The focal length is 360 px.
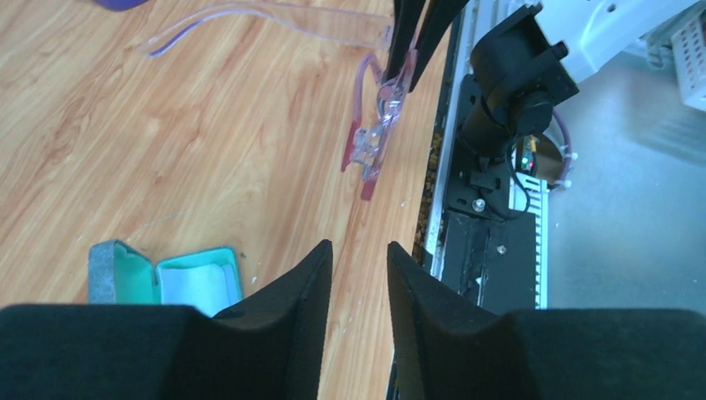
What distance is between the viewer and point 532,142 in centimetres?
43.8

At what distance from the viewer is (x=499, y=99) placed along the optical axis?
305 millimetres

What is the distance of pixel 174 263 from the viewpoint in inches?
12.04

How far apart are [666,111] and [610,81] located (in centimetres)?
8.5

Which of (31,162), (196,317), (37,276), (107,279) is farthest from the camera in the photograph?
(31,162)

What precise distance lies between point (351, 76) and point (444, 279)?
0.876 ft

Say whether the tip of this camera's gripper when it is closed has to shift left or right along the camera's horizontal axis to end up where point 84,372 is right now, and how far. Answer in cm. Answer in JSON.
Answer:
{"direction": "left", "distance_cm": 2.3}

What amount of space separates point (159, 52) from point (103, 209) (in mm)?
200

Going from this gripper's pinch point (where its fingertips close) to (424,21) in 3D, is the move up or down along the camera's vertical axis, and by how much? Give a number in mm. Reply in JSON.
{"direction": "up", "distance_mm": 91}

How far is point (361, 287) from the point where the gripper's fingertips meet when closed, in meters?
0.195

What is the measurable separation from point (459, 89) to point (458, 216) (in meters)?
0.179

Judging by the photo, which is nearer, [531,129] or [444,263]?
[531,129]

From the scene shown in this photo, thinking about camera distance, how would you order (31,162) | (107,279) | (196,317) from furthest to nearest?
(31,162)
(107,279)
(196,317)

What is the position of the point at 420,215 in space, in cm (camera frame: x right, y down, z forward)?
(6.3, 1.2, 37.8)

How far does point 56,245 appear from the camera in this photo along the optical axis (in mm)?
313

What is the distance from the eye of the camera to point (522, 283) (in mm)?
355

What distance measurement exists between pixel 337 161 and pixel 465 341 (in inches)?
13.93

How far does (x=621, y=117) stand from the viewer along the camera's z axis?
1.579 feet

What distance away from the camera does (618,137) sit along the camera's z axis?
46.5cm

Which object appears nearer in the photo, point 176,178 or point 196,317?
point 196,317

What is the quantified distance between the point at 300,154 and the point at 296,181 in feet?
0.107

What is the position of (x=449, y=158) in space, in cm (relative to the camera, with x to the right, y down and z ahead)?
(10.2, -5.1, 40.9)

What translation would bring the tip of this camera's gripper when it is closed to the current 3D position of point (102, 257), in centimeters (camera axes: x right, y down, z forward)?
(-16.8, 1.7, 8.5)

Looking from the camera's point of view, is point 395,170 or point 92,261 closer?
point 92,261

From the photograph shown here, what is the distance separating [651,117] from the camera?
489mm

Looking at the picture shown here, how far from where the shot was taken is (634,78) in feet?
1.709

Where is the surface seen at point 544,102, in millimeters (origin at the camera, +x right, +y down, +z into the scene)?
(152, -84, 294)
